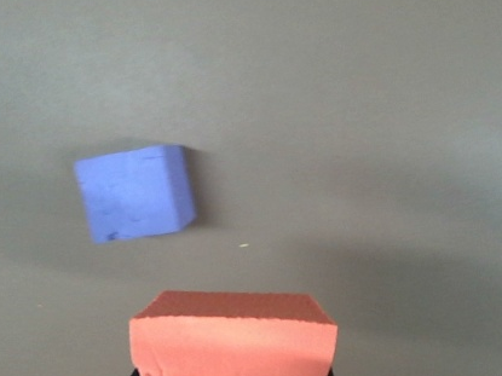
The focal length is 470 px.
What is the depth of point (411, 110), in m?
0.349
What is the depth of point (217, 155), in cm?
36.2
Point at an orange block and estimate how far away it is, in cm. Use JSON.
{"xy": [231, 364], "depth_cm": 13.0}
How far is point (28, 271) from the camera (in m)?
0.387
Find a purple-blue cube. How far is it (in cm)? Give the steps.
Pixel: (137, 195)
Endpoints: (85, 204), (189, 183)
Span in the image = sqrt((189 - 85)^2 + (204 - 183)^2) = 106 px
True span: about 7.6 cm
Distance = focal length * true span / span in the image = 470 * 7.6 / 106 = 33.7 cm
